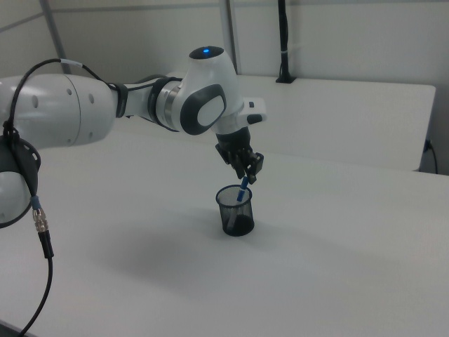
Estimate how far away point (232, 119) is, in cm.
89.1
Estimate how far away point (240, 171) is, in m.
1.065
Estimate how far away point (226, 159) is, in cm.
104.5
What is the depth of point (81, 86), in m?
0.622
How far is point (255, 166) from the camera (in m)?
0.969
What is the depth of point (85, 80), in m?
0.638
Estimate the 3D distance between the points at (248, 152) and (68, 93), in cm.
46.1
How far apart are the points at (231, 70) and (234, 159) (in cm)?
24.7
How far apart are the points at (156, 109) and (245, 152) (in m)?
0.235
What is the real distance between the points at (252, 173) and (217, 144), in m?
0.114
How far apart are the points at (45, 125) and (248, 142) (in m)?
0.480
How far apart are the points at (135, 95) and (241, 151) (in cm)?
27.5
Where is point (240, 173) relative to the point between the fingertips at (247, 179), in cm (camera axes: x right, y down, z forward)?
-1.8, -1.6, 0.1
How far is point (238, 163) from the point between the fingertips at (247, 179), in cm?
4.9
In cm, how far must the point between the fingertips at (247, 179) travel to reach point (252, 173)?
6.9
